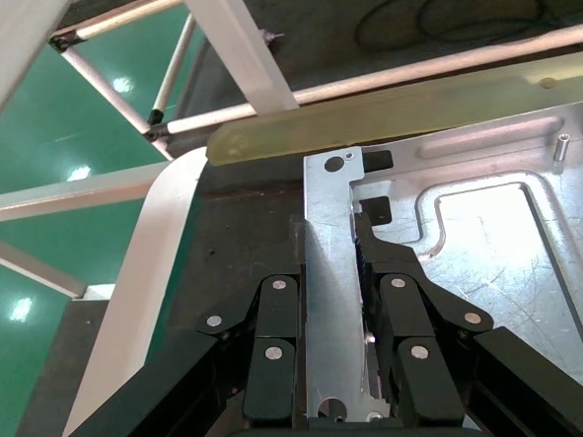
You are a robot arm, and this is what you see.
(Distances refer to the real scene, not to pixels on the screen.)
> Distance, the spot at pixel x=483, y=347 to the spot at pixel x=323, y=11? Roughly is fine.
~1.13 m
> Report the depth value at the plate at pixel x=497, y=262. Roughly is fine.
~0.17 m
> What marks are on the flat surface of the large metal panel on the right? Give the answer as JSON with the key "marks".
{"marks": "scratches"}
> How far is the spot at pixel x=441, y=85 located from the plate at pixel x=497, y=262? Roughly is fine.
~0.15 m
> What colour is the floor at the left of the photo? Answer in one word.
Green
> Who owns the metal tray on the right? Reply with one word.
Unknown
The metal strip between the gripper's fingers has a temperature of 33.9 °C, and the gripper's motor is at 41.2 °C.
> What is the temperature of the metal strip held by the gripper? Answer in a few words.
33.9 °C
